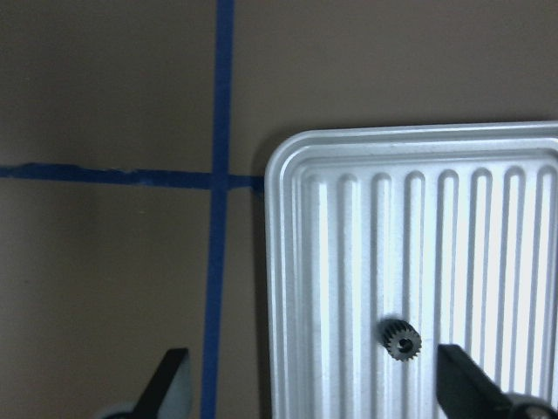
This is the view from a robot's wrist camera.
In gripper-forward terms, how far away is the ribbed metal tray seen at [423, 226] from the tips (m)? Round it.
0.09 m from the fingertips.
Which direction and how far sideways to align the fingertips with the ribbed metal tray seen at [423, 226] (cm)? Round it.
About 8 cm right, I think.
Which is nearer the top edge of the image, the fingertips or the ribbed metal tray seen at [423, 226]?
The ribbed metal tray seen at [423, 226] is closer to the top edge than the fingertips.
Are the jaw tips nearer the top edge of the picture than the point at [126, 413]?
Yes.
